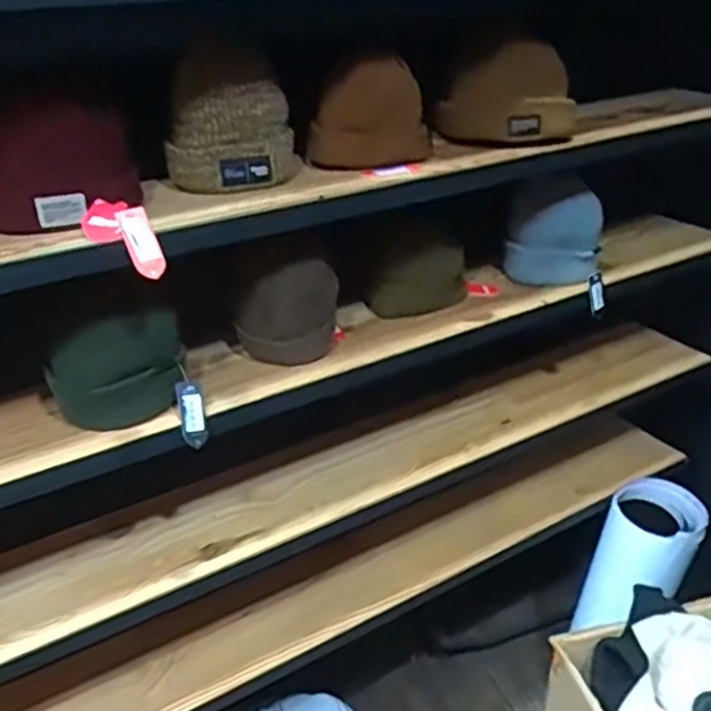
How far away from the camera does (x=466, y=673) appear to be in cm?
173.4

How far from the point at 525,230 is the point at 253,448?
19.85 inches

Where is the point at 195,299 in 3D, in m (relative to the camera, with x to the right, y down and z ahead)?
(-0.180, -0.063, 0.842)

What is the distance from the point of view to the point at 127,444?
2.673 feet

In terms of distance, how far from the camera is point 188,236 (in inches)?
30.15

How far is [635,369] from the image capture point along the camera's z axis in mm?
1310

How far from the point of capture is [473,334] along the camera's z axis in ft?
3.30

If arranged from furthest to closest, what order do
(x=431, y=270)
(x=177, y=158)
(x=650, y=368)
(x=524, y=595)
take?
(x=524, y=595) → (x=650, y=368) → (x=431, y=270) → (x=177, y=158)

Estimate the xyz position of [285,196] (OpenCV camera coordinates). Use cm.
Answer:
(-7.5, -17.0, 80.0)

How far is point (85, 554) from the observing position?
98.8cm

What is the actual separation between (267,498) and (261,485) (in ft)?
0.12

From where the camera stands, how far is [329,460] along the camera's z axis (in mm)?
1130

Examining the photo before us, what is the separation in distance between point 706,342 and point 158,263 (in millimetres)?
1155

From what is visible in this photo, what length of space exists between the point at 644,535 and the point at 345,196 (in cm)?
87.7

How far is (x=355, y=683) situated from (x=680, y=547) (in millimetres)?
824

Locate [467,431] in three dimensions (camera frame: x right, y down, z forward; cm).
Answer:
(17.6, 12.0, 118.0)

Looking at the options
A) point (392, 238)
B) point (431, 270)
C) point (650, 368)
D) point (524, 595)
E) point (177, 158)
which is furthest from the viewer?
point (524, 595)

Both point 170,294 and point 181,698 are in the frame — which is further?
point 181,698

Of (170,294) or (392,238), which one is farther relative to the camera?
(392,238)

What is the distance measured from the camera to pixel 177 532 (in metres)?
1.00

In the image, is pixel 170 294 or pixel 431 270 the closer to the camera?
pixel 170 294

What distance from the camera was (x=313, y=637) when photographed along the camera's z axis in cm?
113.2

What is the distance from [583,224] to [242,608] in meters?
0.78
